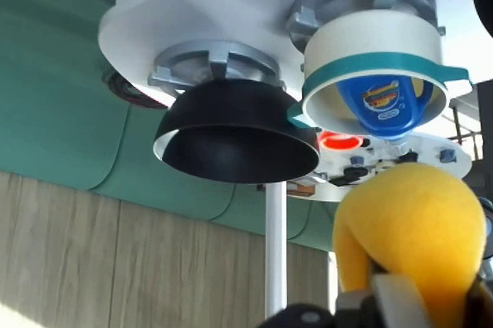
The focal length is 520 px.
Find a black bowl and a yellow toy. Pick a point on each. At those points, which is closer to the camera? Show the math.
Black bowl: at (228, 140), depth ≈ 58.6 cm
Yellow toy: at (411, 216), depth ≈ 13.7 cm
Comparison: 13.7 < 58.6
Answer: yellow toy
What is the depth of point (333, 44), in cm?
39.9
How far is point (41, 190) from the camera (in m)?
2.227
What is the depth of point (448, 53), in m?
0.518
